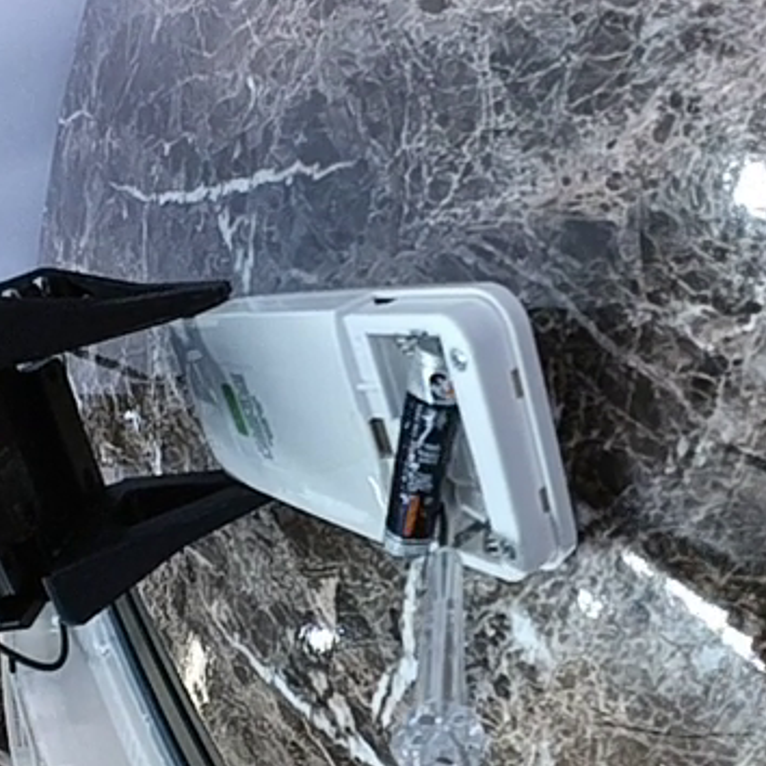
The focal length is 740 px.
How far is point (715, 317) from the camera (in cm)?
11.6
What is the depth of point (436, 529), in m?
0.14
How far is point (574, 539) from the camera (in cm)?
13.3
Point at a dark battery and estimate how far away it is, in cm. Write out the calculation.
Location: (427, 433)
Opposite edges: (396, 447), (449, 456)
Span in the image = √((449 - 396)² + (456 - 447)²) = 54 px
True span ≈ 1.0 cm
Distance = focal length × true span / span in the image = 740 × 1.0 / 54 = 13.7 cm
